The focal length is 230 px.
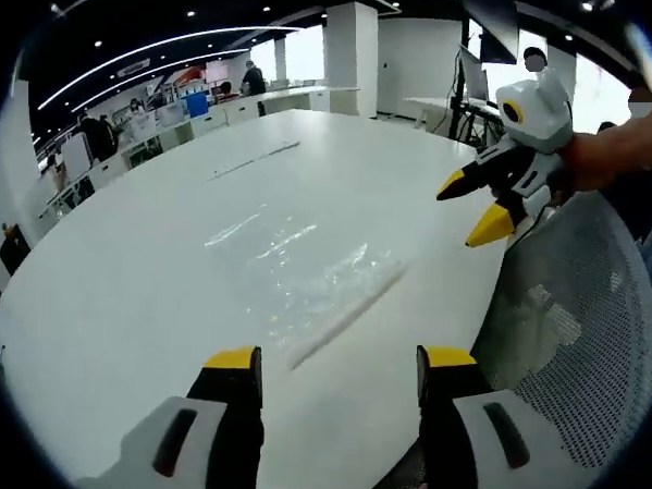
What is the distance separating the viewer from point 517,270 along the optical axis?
24.0cm

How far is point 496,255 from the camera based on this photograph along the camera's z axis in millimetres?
273

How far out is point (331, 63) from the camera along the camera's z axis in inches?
137.33

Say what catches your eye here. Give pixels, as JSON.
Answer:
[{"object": "white table", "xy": [123, 273]}, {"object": "clear plastic zip bag", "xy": [302, 273]}]

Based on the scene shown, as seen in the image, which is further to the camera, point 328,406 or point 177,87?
point 177,87

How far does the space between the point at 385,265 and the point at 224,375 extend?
0.228 metres

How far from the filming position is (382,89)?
4251 millimetres

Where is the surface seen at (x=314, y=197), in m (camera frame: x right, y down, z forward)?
(-0.021, -0.082, 0.398)

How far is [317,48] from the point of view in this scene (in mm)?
3765

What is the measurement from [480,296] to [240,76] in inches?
263.26

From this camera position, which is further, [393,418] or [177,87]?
[177,87]

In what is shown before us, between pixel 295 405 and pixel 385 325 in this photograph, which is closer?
pixel 295 405

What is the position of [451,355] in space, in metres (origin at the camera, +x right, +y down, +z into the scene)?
(0.057, 0.051, 0.085)

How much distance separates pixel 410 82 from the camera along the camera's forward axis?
3759 millimetres

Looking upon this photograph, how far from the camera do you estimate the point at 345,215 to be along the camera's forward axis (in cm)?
35.5

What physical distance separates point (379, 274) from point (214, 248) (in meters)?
0.230

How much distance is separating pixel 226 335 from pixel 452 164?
2.037 ft

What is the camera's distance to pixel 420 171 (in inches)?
18.94
